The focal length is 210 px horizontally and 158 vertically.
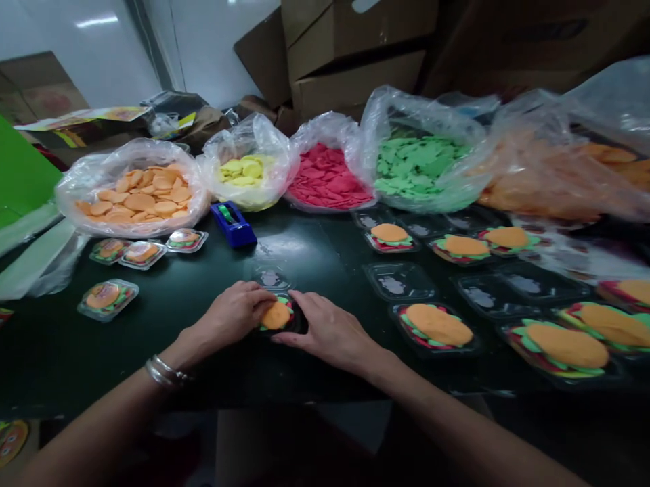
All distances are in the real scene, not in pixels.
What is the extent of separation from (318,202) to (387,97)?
1.150ft

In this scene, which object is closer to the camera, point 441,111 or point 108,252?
point 108,252

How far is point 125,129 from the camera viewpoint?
721 millimetres

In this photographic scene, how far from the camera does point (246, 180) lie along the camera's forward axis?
0.593m

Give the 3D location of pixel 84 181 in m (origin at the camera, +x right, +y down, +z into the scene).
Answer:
(-0.701, -0.254, 0.430)

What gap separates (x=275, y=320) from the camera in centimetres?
29.0

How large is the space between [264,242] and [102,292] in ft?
1.093

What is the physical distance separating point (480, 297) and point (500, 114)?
55.1 cm

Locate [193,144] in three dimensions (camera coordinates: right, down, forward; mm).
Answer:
(-582, -614, 838)

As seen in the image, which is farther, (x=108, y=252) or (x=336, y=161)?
(x=336, y=161)

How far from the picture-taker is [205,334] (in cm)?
20.6

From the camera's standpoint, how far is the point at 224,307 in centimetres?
23.7

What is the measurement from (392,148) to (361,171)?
13.4cm

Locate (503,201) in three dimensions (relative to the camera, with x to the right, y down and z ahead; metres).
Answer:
(0.363, -0.123, 0.642)

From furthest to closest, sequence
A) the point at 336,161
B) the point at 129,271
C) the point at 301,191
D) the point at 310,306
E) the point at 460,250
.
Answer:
the point at 336,161 > the point at 301,191 > the point at 460,250 > the point at 129,271 > the point at 310,306

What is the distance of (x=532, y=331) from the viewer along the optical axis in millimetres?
370

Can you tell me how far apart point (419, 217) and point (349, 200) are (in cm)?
15.5

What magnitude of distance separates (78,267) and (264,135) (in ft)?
2.102

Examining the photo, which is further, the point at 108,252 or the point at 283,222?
the point at 283,222

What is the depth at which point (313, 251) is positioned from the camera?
45.9 cm

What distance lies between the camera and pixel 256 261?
15.41 inches

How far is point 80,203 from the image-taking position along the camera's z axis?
1.179ft

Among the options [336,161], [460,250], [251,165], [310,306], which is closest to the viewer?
[310,306]
